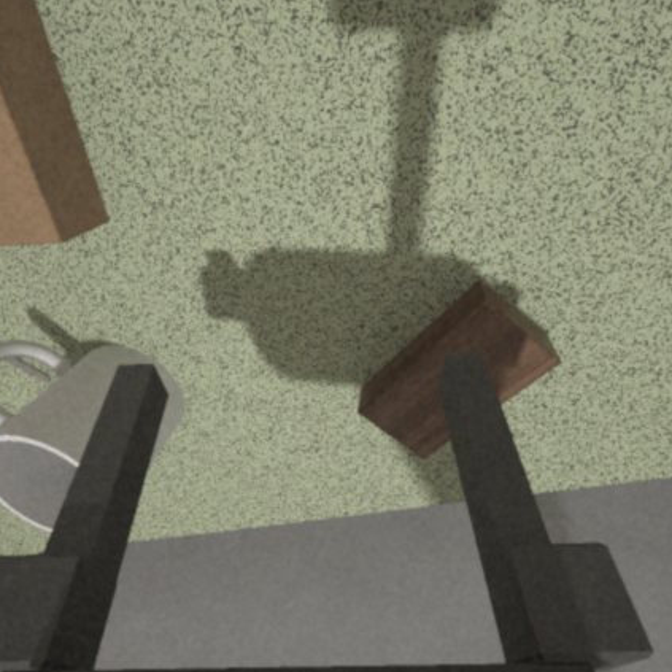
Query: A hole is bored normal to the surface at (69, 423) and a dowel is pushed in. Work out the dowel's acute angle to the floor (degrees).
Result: 0
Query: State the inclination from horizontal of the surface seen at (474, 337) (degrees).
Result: 0
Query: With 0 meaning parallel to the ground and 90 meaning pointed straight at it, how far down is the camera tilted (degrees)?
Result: 59
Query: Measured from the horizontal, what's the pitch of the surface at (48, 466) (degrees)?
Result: 90
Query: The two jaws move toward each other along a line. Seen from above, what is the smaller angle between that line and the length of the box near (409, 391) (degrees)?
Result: 51
